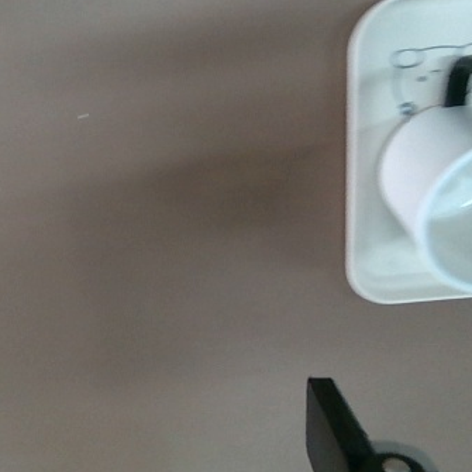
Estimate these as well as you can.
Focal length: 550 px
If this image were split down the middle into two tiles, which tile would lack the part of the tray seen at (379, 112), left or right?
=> left
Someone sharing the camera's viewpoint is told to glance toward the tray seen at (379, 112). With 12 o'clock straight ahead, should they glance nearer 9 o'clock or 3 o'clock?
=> 3 o'clock
